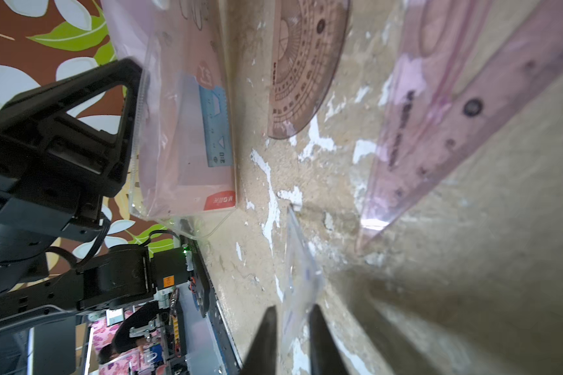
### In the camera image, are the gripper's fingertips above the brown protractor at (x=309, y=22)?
No.

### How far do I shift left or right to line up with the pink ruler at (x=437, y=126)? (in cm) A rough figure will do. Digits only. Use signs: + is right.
4

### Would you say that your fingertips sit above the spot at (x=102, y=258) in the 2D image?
No.

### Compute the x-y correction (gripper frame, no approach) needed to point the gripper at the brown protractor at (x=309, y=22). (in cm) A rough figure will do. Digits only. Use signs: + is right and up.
1, 11

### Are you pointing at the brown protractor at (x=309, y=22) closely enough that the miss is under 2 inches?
No.

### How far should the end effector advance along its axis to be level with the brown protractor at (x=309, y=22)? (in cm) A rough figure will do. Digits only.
6

